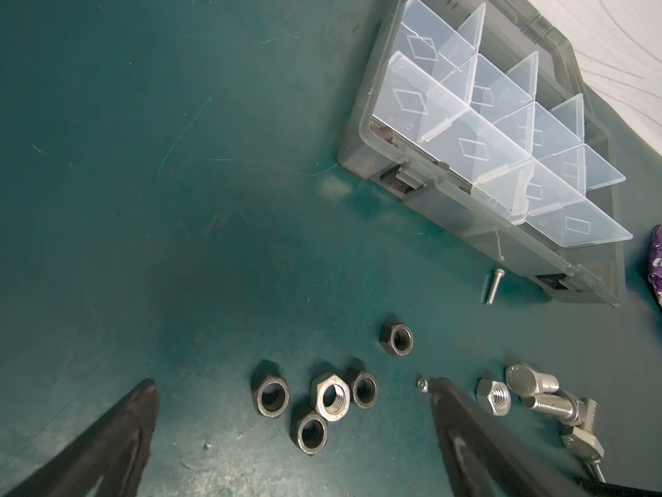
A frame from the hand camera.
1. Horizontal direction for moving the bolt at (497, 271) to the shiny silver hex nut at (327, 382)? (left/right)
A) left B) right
A
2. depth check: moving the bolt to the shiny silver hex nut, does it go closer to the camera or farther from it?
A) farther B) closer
B
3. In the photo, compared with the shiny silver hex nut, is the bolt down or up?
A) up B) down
A
